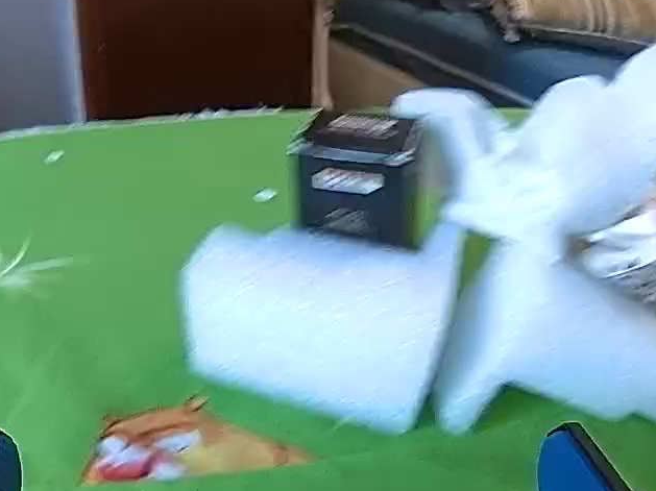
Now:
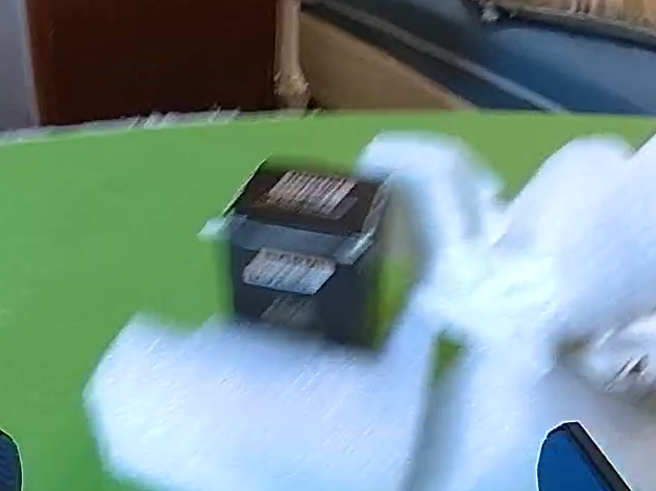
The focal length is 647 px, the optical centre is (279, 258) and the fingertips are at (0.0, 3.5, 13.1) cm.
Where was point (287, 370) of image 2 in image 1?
[344, 264]
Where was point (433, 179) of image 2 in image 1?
[456, 117]
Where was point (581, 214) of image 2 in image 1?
[573, 130]
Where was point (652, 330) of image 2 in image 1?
[639, 232]
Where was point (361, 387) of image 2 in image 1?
[404, 279]
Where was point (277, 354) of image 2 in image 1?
[337, 250]
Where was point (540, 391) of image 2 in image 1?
[551, 275]
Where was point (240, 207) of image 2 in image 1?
[307, 136]
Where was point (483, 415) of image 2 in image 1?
[506, 291]
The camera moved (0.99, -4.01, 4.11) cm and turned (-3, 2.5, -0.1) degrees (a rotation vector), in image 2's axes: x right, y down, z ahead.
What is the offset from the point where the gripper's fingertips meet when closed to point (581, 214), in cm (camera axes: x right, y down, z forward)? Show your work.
Same point in image 1: (573, 130)
Lens distortion: too large to triangulate
Depth by eye ≈ 15.4 cm
Right of the camera ≈ 7.8 cm
Down from the camera ≈ -1.1 cm
Offset = (right, down, depth) − fingertips = (7.8, -1.1, 15.4) − (0.0, 3.5, 13.1) = (7.8, -4.6, 2.3) cm
Between the fingers? no
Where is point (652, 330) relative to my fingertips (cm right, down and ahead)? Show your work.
Same point in image 1: (639, 232)
Lens distortion: too large to triangulate
Depth by eye ≈ 16.0 cm
Right of the camera ≈ 10.6 cm
Down from the camera ≈ 2.0 cm
Offset = (right, down, depth) − fingertips = (10.6, 2.0, 16.0) − (0.0, 3.5, 13.1) = (10.6, -1.5, 2.9) cm
Between the fingers? no
